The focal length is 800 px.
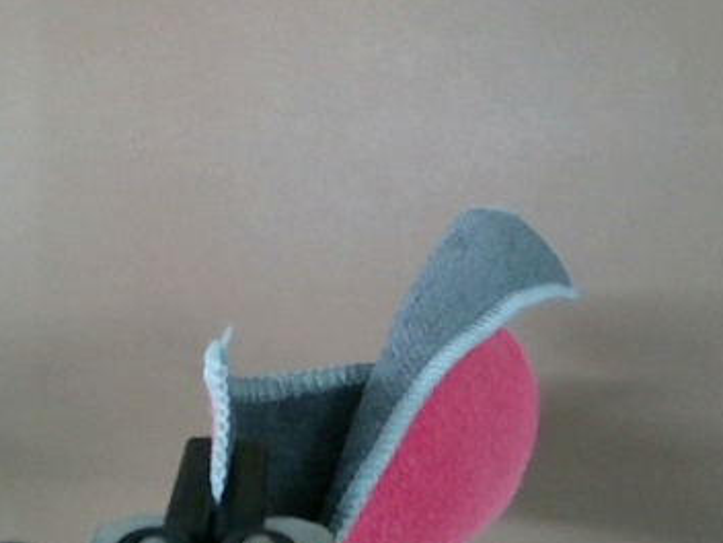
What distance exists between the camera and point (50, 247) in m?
0.60

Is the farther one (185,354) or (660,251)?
(185,354)

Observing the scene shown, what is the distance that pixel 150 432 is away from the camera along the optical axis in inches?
22.76

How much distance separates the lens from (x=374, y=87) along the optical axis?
52.4 centimetres

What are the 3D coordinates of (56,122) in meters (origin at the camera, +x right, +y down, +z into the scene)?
(-0.238, -0.116, 0.592)

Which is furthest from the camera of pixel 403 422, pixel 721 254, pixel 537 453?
pixel 537 453

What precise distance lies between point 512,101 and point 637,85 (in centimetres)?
7.3

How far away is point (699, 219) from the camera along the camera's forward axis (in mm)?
476

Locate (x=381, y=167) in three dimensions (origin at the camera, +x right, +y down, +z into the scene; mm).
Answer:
(12, -69, 524)

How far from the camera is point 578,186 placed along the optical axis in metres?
0.49

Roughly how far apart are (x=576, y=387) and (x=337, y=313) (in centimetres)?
15.4

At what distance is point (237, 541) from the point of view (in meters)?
0.12

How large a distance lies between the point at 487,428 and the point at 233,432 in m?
0.09

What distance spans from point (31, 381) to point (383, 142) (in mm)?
330

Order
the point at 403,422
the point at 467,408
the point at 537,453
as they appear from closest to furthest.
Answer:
1. the point at 403,422
2. the point at 467,408
3. the point at 537,453

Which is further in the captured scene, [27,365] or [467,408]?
[27,365]

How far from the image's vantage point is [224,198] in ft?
1.82

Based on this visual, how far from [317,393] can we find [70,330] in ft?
1.51

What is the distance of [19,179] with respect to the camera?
0.60 meters

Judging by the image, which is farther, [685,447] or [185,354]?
[185,354]

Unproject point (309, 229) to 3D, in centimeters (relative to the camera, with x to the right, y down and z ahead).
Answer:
(-3.6, -2.9, 53.9)

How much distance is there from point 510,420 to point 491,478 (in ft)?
0.06

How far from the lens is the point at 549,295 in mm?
208
